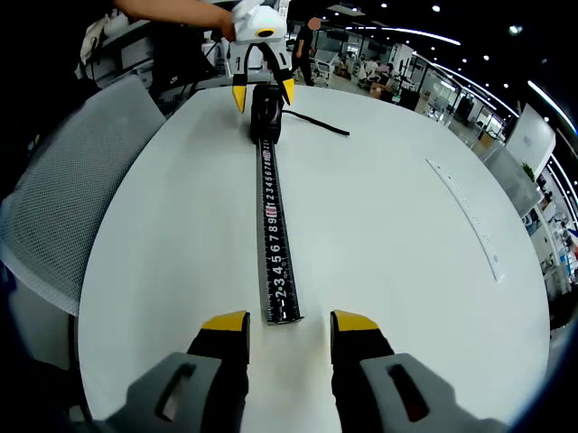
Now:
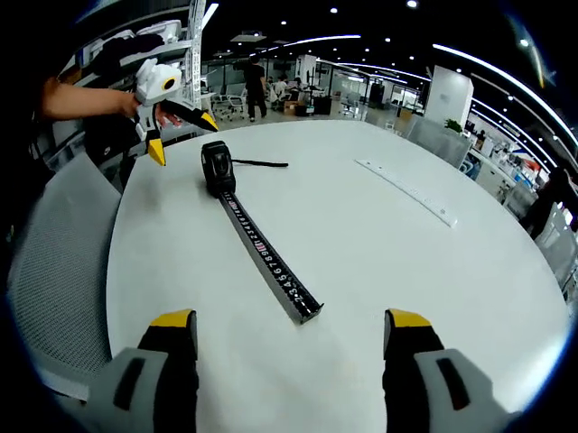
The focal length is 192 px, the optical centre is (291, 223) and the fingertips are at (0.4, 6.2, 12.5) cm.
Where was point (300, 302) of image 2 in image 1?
[280, 299]
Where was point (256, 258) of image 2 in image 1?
[260, 223]
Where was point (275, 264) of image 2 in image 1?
[276, 239]
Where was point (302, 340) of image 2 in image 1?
[267, 342]
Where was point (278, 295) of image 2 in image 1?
[261, 279]
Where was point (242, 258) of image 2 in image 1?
[246, 217]
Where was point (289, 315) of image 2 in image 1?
[261, 307]
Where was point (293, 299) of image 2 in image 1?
[272, 293]
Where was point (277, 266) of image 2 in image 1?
[278, 242]
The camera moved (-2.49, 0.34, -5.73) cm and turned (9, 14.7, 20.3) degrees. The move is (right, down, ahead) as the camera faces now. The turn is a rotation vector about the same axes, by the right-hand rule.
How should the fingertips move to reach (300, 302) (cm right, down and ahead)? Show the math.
In image 1: (280, 299)
Lens distortion: small
With the camera's turn undone = (280, 299) rotated by (-9, -14.7, -20.3) degrees = (263, 347)
Parallax in y = 347 - 302 = 45 px
Pixels from centre = 347 - 223 = 124 px
Depth = (focal length * move down - pixels from centre * move ahead) / parallax = (192 * 0.34 - 124 * (-5.73)) / 45 = (65.28 - (-710.52)) / 45 = 775.8 / 45 = 17.2 cm
Right of the camera ≈ 0.8 cm
Down from the camera ≈ 7.6 cm
Offset = (right, down, depth) - fingertips = (0.8, 7.6, 17.2) - (0.4, 6.2, 12.5) = (0.4, 1.4, 4.7) cm
Between the fingers? no
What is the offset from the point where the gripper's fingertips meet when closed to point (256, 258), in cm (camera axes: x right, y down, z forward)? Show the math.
In image 1: (260, 223)
Lens distortion: small
With the camera's turn undone = (260, 223) rotated by (-9, -14.7, -20.3) degrees = (214, 275)
Parallax in x = 214 - 256 = -42 px
Pixels from centre = 214 - 291 = -77 px
Depth = (focal length * move right - pixels from centre * move ahead) / parallax = (192 * (-2.49) - (-77) * (-5.73)) / (-42) = (-478.08 - 441.21) / (-42) = -919.29 / (-42) = 21.9 cm
Right of the camera ≈ -4.1 cm
Down from the camera ≈ 4.2 cm
Offset = (right, down, depth) - fingertips = (-4.1, 4.2, 21.9) - (0.4, 6.2, 12.5) = (-4.5, -2.0, 9.4) cm
Between the fingers? no
